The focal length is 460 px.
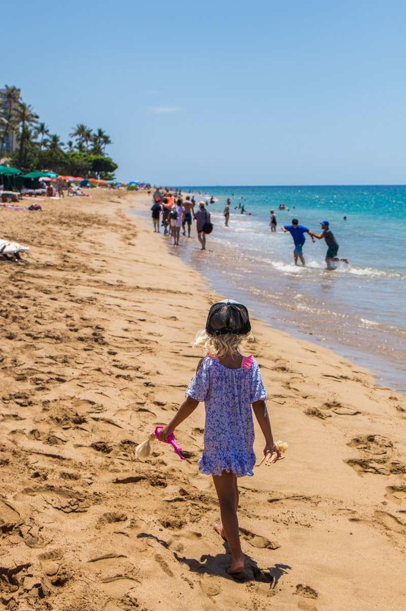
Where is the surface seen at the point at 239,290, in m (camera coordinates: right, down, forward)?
(0.80, -0.33, 10.04)

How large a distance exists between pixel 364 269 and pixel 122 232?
30.0 feet

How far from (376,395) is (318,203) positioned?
260 ft

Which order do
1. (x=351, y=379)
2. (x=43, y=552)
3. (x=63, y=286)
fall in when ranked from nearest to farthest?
(x=43, y=552)
(x=351, y=379)
(x=63, y=286)

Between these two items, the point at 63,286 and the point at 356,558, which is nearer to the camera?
the point at 356,558

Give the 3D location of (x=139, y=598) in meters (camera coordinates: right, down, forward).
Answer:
(-0.30, 1.37, 2.14)

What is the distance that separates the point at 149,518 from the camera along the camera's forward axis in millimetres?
2740

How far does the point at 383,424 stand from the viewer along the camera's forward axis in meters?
4.21

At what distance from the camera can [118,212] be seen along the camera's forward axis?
29.6m

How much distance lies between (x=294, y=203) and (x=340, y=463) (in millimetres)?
79317

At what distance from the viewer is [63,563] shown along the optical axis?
2.27m

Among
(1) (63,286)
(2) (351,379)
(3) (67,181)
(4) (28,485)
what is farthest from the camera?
(3) (67,181)

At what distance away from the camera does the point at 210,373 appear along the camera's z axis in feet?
8.02

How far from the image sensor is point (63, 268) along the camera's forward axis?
902 cm

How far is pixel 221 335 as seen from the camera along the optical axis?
2473 mm

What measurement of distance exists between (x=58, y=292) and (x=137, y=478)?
465 centimetres

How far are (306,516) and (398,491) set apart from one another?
30.3 inches

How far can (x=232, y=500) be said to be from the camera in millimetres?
2459

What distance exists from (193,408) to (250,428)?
0.33 m

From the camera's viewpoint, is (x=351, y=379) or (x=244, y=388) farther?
(x=351, y=379)

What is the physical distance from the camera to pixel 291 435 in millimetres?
3955

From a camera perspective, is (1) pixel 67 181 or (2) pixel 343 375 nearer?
(2) pixel 343 375

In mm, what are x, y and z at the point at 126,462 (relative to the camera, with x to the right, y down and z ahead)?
(-549, 1127, 3279)
